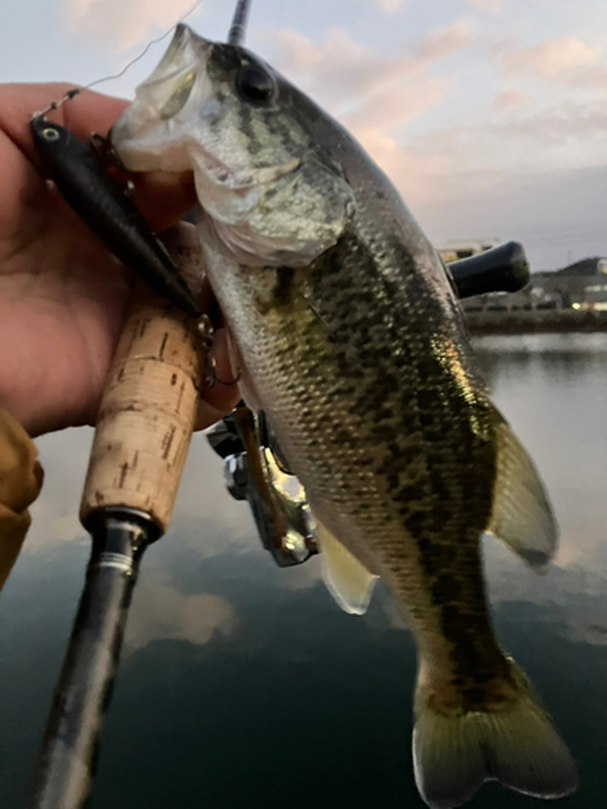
* **sensor-to-black fishing lure distance:** 14.7 centimetres
* **sensor-to-point at x=59, y=267 distance:** 19.0 centimetres
* **the point at x=267, y=209 camera depth:** 15.8 centimetres
* **the point at x=337, y=369 camera distance:** 15.9 centimetres
* **the point at x=381, y=372 z-depth:** 15.8 centimetres
